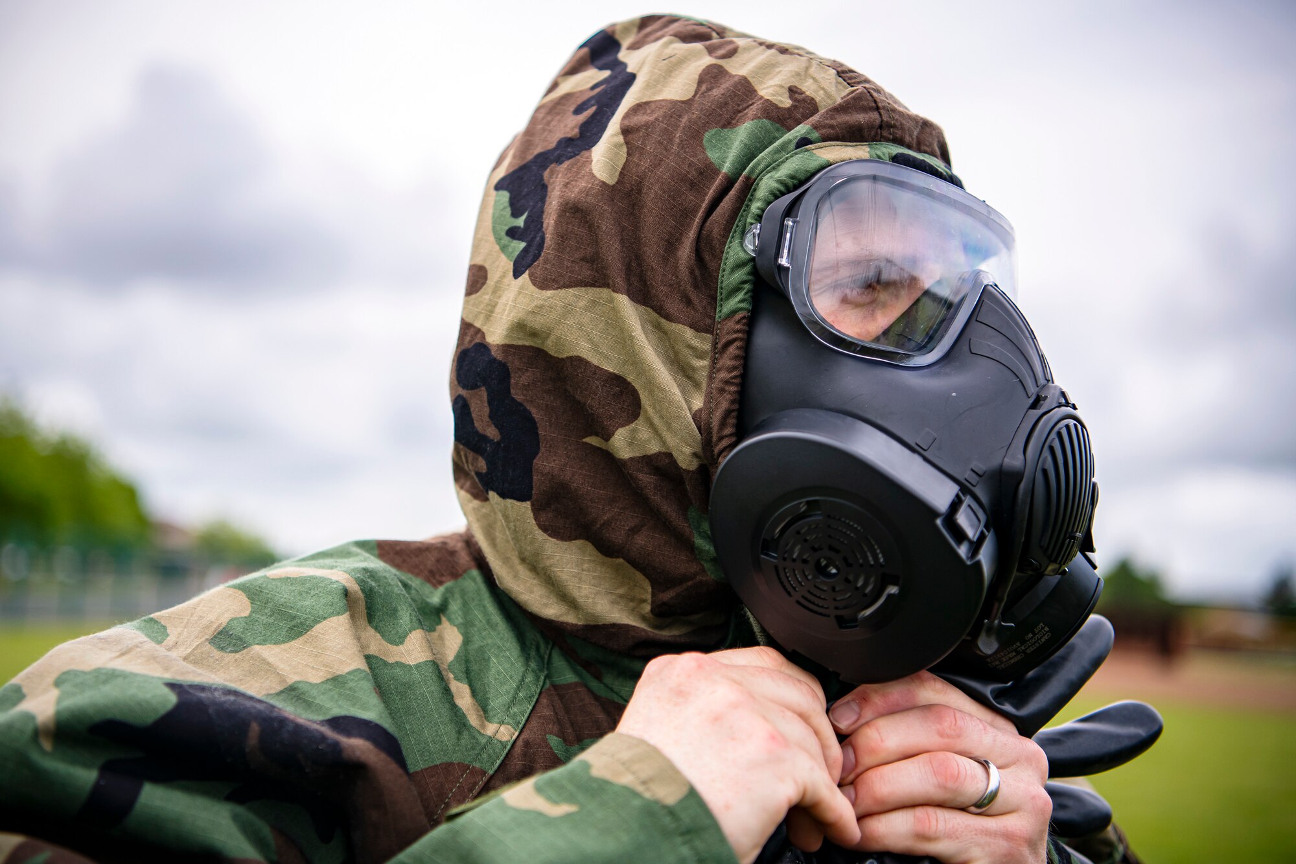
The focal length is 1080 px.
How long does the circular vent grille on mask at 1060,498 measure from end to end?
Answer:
5.8 centimetres
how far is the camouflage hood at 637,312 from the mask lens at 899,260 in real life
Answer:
11.5 centimetres
